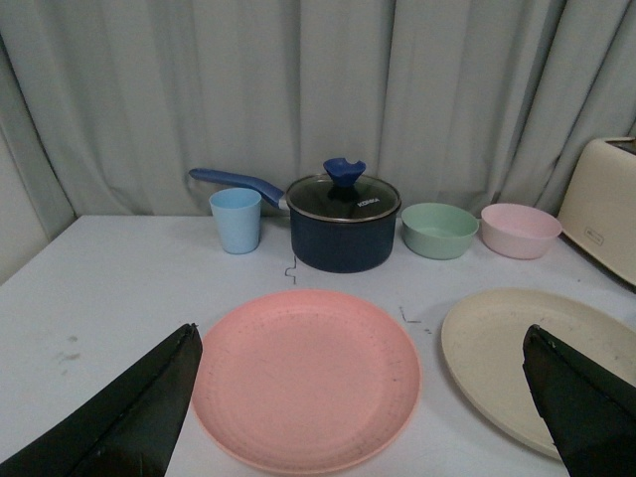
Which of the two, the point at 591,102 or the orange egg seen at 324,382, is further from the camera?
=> I don't see the orange egg anywhere in the frame.
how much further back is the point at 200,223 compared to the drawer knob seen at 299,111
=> I can't spot any drawer knob.
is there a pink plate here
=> yes
